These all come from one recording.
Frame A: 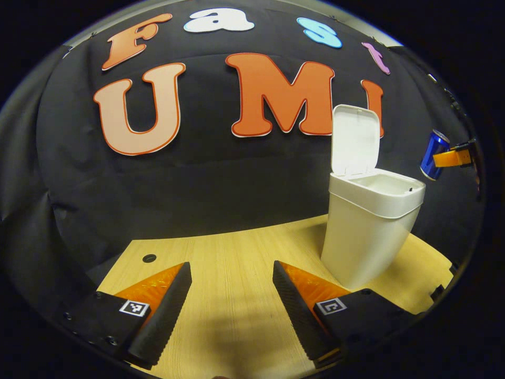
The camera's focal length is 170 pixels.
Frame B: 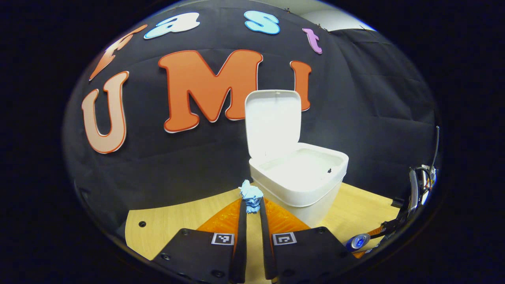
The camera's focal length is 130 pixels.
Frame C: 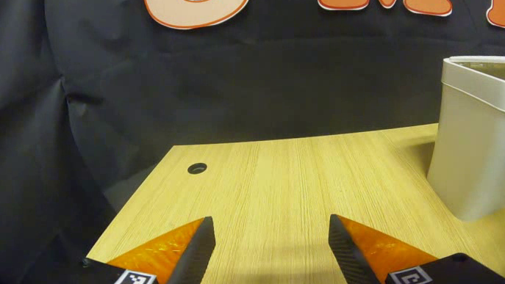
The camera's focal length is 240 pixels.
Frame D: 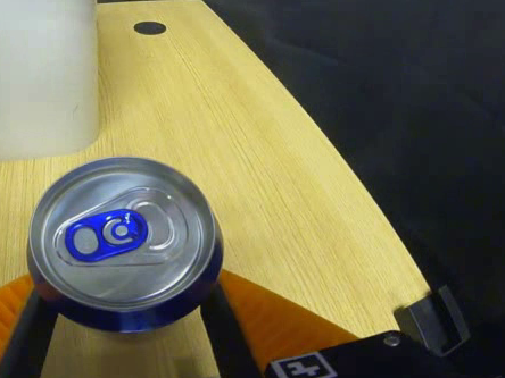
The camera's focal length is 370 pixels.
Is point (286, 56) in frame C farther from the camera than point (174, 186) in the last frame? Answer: Yes
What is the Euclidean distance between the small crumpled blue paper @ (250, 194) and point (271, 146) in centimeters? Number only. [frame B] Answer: 22.6
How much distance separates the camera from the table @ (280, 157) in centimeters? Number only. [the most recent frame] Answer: 35.4
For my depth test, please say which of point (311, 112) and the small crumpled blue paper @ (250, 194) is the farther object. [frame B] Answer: point (311, 112)
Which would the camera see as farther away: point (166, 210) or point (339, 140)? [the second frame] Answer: point (339, 140)
